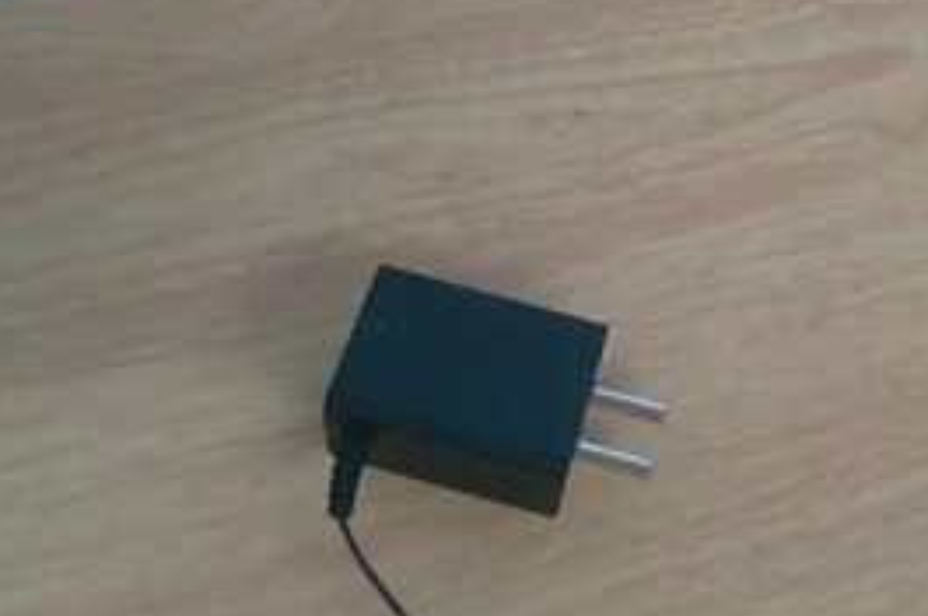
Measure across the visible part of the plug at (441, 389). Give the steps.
Physical size ~ 5.2 cm
Endpoints: (326, 392), (603, 387)
Size in pixels = sqrt((603 - 326)**2 + (392 - 387)**2) = 277 px
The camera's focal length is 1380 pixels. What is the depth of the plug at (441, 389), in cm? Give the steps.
Depth = focal length * physical size / size in pixels = 1380 * 5.2 / 277 = 25.9 cm
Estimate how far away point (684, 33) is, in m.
0.334
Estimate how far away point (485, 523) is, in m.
0.281
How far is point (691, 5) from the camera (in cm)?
33.7
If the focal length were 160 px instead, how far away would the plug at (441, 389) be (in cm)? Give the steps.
Depth = focal length * physical size / size in pixels = 160 * 5.2 / 277 = 3.0 cm
